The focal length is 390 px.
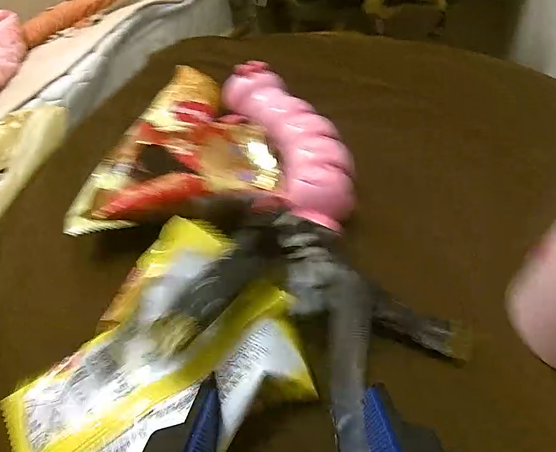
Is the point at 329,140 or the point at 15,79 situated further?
the point at 15,79

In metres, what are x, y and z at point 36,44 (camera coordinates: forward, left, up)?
(0.975, 0.767, 0.627)

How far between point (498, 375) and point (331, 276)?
0.254ft

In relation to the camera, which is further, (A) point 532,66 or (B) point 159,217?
(A) point 532,66

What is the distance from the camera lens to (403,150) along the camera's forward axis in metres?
0.229

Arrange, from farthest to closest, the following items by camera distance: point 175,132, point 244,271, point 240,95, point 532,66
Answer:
point 532,66 → point 240,95 → point 175,132 → point 244,271

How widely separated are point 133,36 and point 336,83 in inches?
22.05

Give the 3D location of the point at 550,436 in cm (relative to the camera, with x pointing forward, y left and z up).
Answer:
(10.4, -10.4, -7.4)

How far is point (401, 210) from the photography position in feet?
0.625

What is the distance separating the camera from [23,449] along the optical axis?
102 millimetres

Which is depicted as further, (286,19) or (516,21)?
(286,19)

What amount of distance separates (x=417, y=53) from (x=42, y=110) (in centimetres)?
35.0

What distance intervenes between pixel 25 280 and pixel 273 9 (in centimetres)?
151.5

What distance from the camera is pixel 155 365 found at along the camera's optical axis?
0.373ft

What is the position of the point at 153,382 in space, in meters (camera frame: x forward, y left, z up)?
(0.110, 0.040, -0.048)

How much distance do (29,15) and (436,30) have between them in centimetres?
156.7

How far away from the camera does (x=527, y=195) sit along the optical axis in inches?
7.76

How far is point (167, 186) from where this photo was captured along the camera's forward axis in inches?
6.28

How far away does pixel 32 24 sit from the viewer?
0.984 meters

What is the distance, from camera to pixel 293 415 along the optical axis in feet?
0.399

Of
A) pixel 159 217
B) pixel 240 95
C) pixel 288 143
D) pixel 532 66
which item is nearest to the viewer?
pixel 159 217

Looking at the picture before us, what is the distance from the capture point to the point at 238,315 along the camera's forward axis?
0.404 ft

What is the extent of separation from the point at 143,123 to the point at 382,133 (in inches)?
5.75
